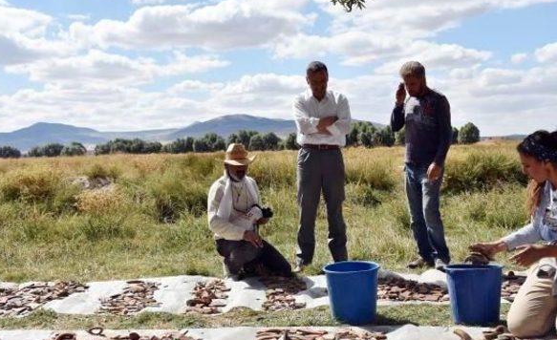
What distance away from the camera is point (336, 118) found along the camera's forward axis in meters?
5.62

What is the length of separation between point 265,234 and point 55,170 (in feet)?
18.1

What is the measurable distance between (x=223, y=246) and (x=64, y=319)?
4.72 feet

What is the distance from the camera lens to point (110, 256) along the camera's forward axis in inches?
293

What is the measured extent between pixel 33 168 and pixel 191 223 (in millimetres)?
4621

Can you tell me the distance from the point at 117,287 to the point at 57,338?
1.55 meters

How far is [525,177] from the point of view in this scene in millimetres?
11729

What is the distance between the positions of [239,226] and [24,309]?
1.79 m

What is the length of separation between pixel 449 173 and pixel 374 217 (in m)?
2.66

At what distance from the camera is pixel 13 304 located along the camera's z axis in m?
5.30

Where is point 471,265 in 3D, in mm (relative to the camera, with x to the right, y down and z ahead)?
(1234, 614, 4235)

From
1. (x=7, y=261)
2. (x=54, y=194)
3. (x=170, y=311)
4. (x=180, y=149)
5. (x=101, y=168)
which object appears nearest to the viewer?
(x=170, y=311)

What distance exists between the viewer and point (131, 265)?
6.82 m

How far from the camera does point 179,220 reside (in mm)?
9701

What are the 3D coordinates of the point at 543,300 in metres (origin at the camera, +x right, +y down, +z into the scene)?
(1.51, 0.75, 3.78)

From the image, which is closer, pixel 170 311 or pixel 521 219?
pixel 170 311

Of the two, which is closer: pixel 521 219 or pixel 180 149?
pixel 521 219

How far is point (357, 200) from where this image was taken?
10.7m

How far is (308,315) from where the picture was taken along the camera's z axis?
4.53m

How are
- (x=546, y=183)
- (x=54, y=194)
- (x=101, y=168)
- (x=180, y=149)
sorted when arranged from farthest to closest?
(x=180, y=149), (x=101, y=168), (x=54, y=194), (x=546, y=183)

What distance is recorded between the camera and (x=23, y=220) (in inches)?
375

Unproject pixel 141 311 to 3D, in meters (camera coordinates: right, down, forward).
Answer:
(-1.02, 1.06, 4.94)

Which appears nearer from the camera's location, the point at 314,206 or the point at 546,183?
the point at 546,183
